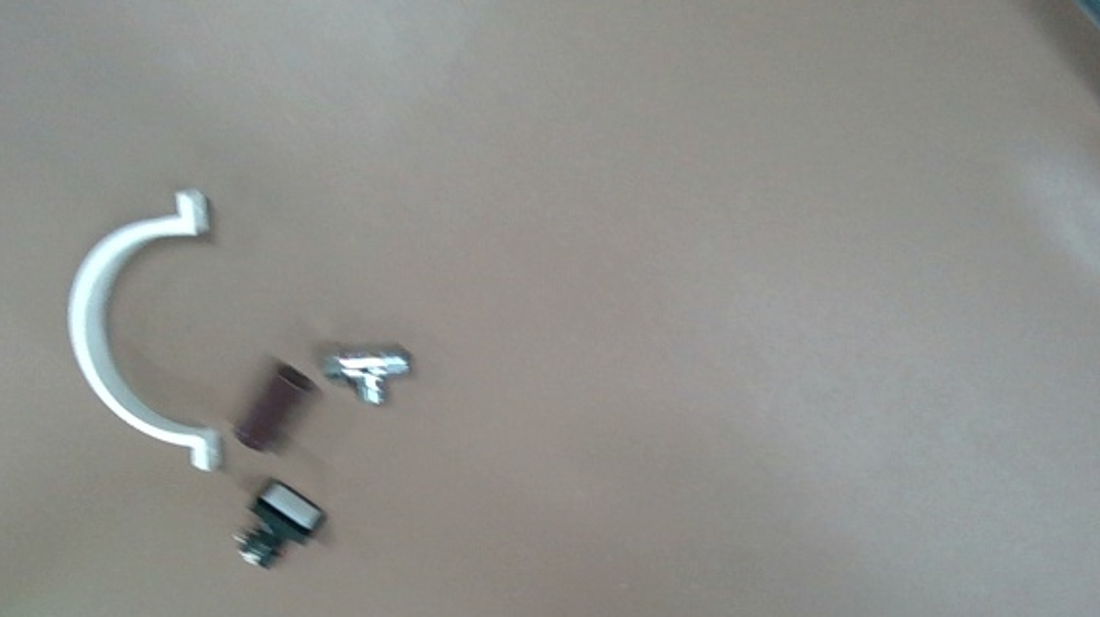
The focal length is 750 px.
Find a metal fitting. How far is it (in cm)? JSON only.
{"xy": [365, 366], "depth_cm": 53.5}
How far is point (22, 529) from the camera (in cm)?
58.1
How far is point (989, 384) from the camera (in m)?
0.558
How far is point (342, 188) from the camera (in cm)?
52.3
